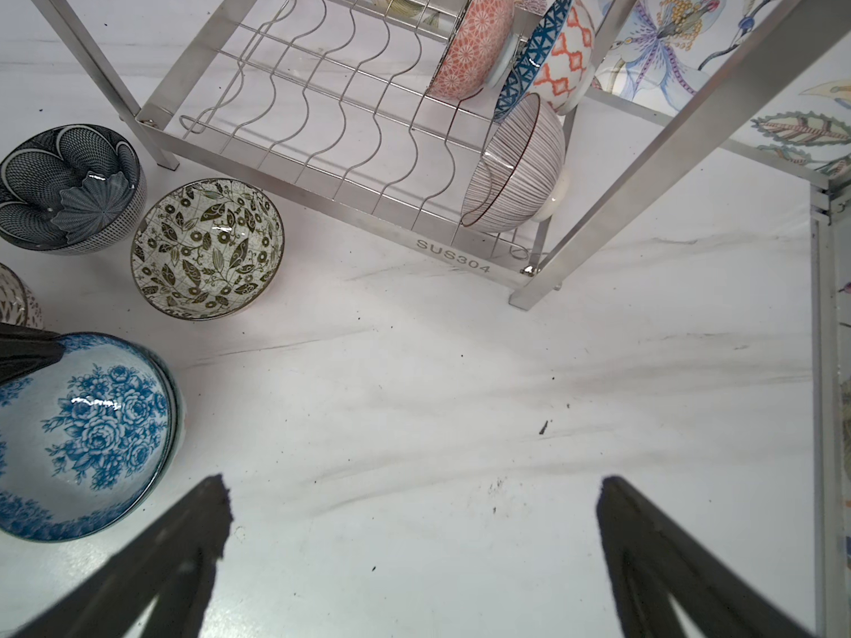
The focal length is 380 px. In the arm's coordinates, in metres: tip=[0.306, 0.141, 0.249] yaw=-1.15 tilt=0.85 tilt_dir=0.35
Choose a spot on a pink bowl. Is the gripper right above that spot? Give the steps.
Pink bowl: at (482, 27)
Spot straight below the gripper: (385, 460)
Gap right in the picture: about 0.076 m
Gap up in the picture: about 0.320 m
Picture right, in the arm's axes = (cos(yaw), sin(yaw)) = (cos(-1.15), sin(-1.15)) = (0.408, -0.913)
Picture up, in the arm's axes = (-sin(yaw), cos(yaw)) = (0.913, 0.408)
Move = gap right * picture right + gap up * picture up = 0.076 * (0.408, -0.913) + 0.320 * (0.913, 0.408) = (0.323, 0.061) m
Goal = tip + move = (0.306, 0.141) + (0.323, 0.061) = (0.629, 0.202) m
Distance to move = sqrt(0.323^2 + 0.061^2) = 0.329 m
Lined up (within 0.02 m)? 0.329 >= 0.02, so no
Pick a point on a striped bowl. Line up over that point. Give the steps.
Striped bowl: at (520, 166)
Spot straight below the gripper: (385, 460)
Gap right in the picture: about 0.090 m
Gap up in the picture: about 0.182 m
Picture right, in the arm's axes = (cos(yaw), sin(yaw)) = (cos(-1.15), sin(-1.15)) = (0.408, -0.913)
Picture up, in the arm's axes = (-sin(yaw), cos(yaw)) = (0.913, 0.408)
Move = gap right * picture right + gap up * picture up = 0.090 * (0.408, -0.913) + 0.182 * (0.913, 0.408) = (0.203, -0.008) m
Goal = tip + move = (0.306, 0.141) + (0.203, -0.008) = (0.509, 0.133) m
Distance to move = sqrt(0.203^2 + (-0.008)^2) = 0.203 m
Lined up already (within 0.02 m)? 0.203 >= 0.02, so no
